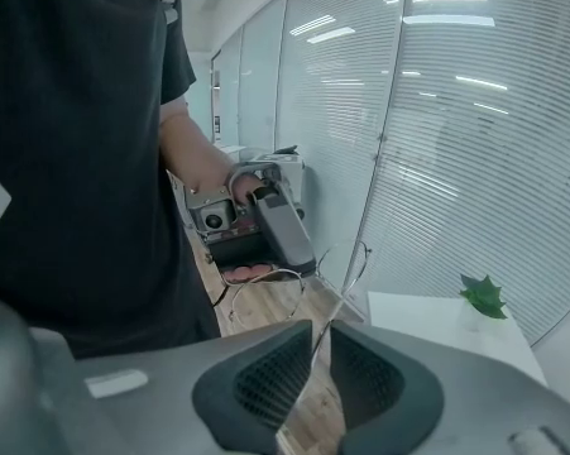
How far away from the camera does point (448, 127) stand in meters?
0.55

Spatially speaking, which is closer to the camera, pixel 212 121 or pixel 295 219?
pixel 295 219

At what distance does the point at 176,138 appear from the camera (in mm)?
267

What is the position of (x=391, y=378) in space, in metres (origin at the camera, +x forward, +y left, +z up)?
(0.056, -0.039, -0.060)

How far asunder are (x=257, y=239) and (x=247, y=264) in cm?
2.9

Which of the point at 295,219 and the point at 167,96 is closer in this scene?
the point at 295,219

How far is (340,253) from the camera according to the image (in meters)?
1.31

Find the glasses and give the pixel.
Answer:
[354, 268]

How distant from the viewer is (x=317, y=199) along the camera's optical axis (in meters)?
1.41

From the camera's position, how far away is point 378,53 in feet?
2.27

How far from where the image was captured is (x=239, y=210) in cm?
21.1

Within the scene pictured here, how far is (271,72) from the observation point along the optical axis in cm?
156.0

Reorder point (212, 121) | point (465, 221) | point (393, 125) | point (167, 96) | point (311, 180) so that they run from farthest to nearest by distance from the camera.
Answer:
point (212, 121), point (311, 180), point (393, 125), point (465, 221), point (167, 96)

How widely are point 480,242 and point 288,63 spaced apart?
1811 mm

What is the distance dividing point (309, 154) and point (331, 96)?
17.71 inches

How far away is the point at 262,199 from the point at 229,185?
0.05 m

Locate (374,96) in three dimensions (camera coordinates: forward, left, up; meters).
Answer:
(0.802, -0.438, 0.686)

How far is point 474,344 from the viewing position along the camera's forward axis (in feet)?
1.05
